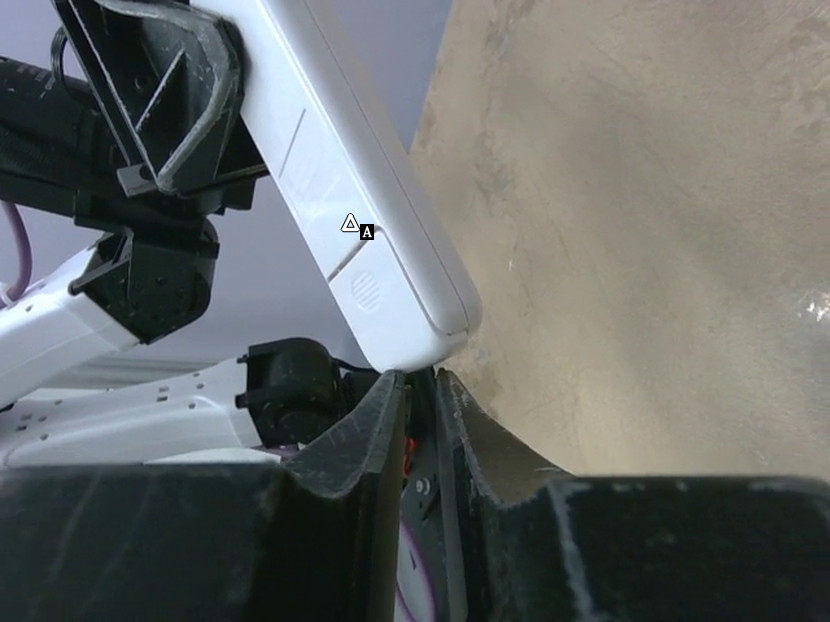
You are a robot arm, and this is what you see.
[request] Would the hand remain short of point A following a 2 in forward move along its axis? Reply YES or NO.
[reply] NO
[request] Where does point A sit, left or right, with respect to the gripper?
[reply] Left
